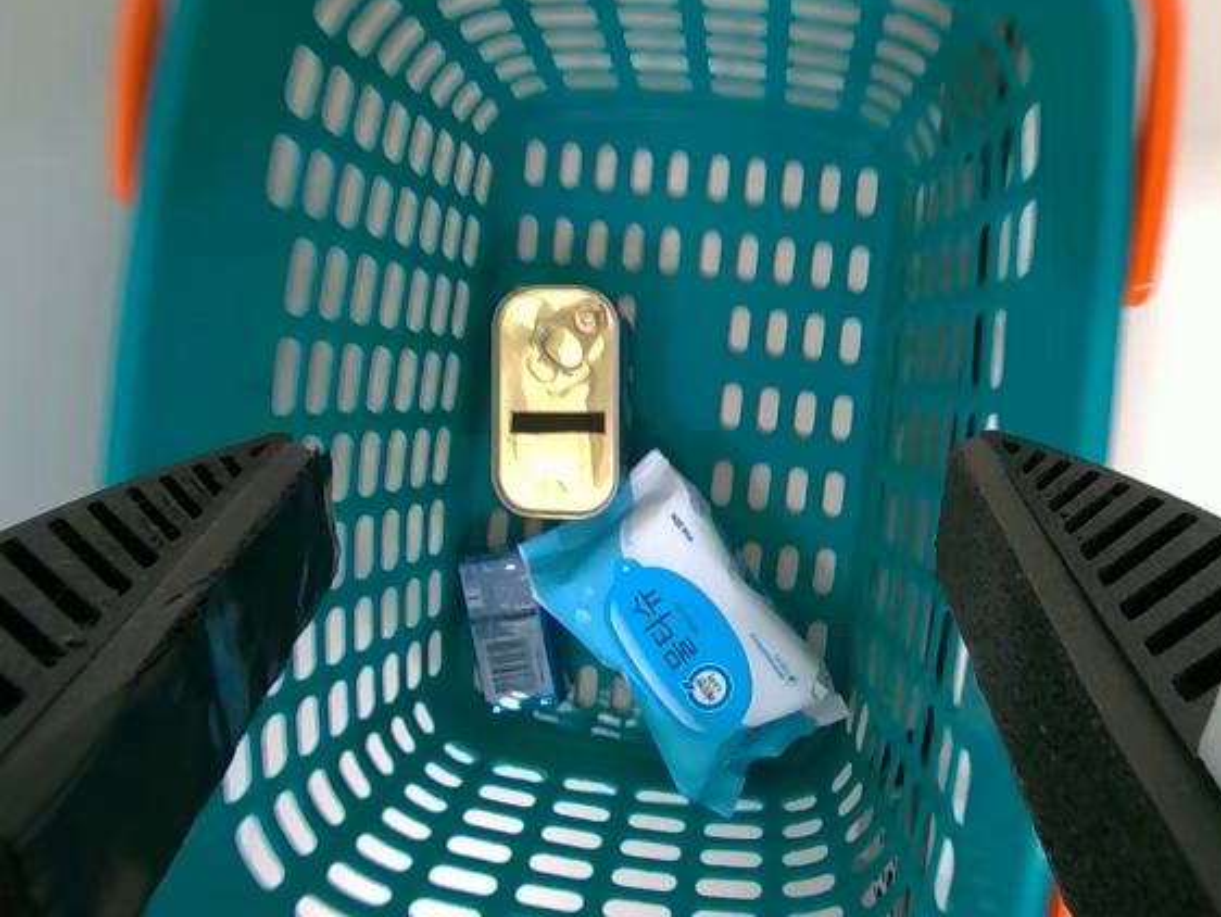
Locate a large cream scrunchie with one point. I can't see the large cream scrunchie here.
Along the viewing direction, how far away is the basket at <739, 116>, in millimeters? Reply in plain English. About 412 mm from the camera.
